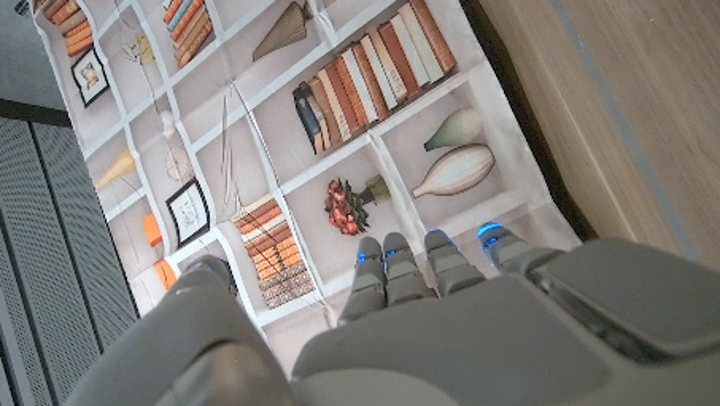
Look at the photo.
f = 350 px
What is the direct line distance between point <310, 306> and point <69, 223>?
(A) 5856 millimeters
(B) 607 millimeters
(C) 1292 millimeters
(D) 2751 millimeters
C
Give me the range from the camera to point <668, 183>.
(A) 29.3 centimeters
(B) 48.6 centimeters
A
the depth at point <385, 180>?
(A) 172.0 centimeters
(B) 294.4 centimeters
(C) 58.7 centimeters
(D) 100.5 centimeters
C
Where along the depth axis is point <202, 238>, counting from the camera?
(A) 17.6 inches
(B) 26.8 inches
B
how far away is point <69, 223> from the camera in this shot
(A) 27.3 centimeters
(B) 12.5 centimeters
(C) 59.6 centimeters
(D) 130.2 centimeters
D
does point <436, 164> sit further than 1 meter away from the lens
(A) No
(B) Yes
A
